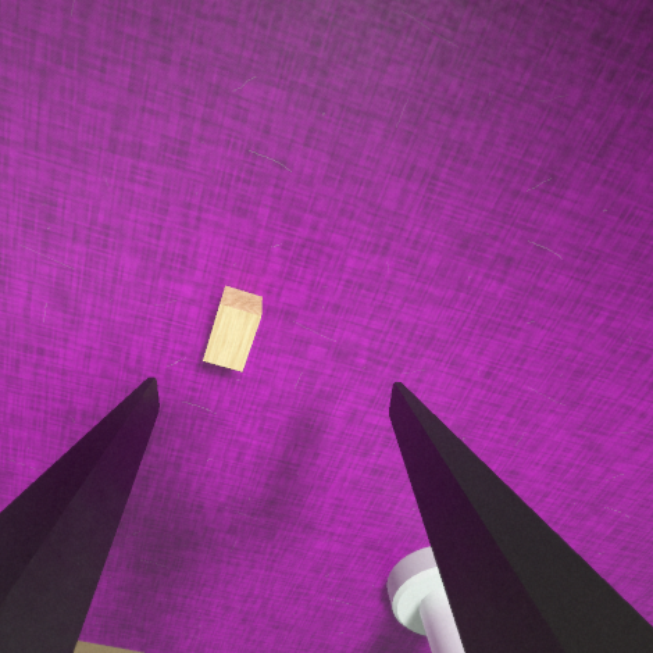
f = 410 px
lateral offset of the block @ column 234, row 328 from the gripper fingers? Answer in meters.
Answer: Approximately 0.022 m left.
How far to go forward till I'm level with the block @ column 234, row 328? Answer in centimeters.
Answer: I'd say 4.6 cm.
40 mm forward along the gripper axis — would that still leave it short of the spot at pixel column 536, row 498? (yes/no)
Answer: Yes.
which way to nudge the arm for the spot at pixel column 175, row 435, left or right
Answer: The answer is left.
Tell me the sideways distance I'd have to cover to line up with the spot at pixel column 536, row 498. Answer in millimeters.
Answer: It's 199 mm right.
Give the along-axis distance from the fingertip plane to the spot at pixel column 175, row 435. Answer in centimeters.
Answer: 7.5 cm ahead.
